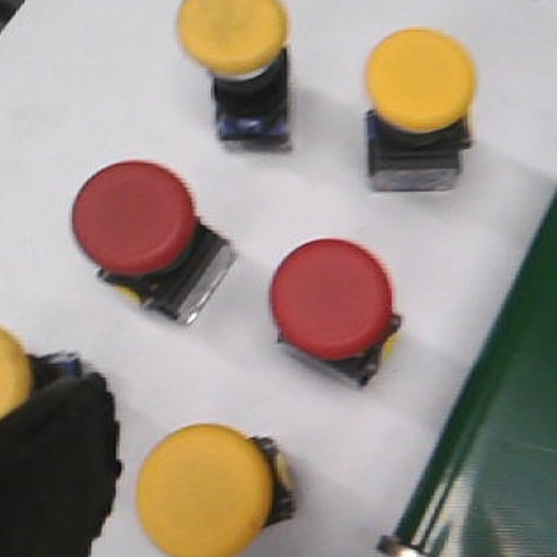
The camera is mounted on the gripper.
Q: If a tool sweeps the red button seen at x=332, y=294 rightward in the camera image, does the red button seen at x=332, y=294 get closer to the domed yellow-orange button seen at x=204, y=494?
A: no
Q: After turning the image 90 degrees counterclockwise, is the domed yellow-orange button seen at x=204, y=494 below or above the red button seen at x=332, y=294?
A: below
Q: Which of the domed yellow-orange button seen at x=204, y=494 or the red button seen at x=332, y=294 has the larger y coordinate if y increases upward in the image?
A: the red button
